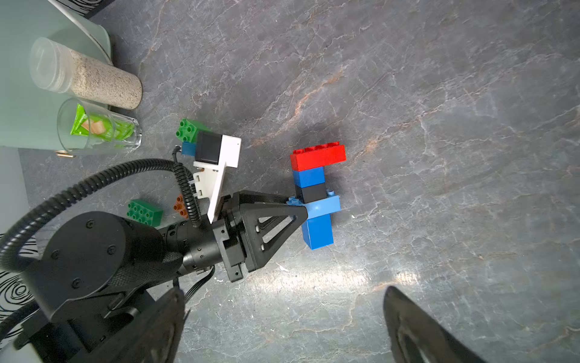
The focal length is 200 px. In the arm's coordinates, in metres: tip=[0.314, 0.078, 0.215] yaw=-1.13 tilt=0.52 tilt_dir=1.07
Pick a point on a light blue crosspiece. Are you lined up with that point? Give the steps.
Light blue crosspiece: at (323, 207)
Going straight down, the gripper lands at: (329, 216)
Gap right in the picture ≈ -0.007 m
Gap up in the picture ≈ 0.011 m
Picture right, in the arm's axes = (cos(yaw), sin(yaw)) = (cos(-1.13), sin(-1.13)) = (0.427, -0.904)
Picture up, in the arm's axes = (-sin(yaw), cos(yaw)) = (0.904, 0.427)
Move = gap right × picture right + gap up × picture up = -0.007 × (0.427, -0.904) + 0.011 × (0.904, 0.427) = (0.007, 0.011) m
Target = tip + move = (0.314, 0.078) + (0.007, 0.011) = (0.321, 0.089) m
Length of the move = √(0.007² + 0.011²) = 0.013 m
Lined up (within 0.02 m)? 0.013 < 0.02, so yes
